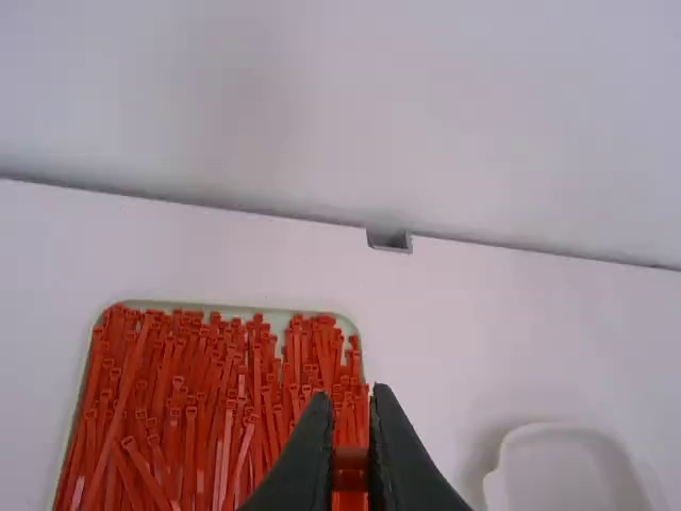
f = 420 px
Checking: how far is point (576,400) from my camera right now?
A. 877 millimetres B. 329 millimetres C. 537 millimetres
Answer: C
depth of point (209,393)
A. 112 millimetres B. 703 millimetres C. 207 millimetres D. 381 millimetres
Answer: D
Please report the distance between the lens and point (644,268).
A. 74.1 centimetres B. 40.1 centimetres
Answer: A
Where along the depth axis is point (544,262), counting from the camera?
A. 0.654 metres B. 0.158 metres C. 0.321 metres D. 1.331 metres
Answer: A
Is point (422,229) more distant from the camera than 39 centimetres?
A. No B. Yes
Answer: B
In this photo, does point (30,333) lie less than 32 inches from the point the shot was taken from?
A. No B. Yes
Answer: B
